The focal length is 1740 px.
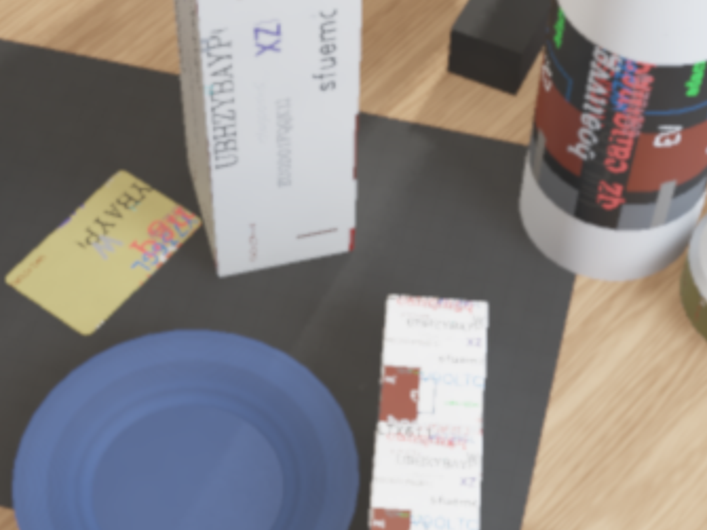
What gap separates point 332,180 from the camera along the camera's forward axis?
80.4cm

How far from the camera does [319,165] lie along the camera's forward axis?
793 mm

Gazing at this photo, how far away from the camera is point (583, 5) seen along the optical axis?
2.354ft

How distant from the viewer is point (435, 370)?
771 mm

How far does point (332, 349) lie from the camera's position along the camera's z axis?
819 mm

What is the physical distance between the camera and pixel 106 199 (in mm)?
868

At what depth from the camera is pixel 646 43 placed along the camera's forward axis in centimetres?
71.1

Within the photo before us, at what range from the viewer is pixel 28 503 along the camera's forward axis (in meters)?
0.75
